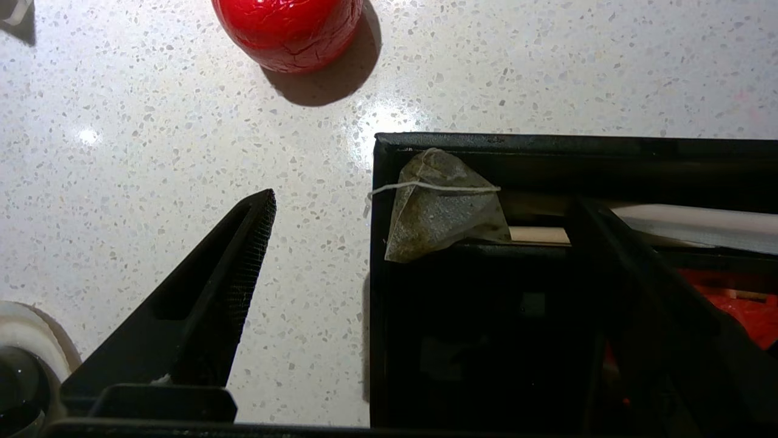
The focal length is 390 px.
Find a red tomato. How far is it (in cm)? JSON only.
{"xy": [293, 34], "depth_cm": 17.9}
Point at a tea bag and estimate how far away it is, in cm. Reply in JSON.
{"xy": [447, 213], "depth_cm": 13.0}
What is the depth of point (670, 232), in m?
0.153
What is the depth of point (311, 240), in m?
0.231
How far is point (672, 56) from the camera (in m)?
0.210
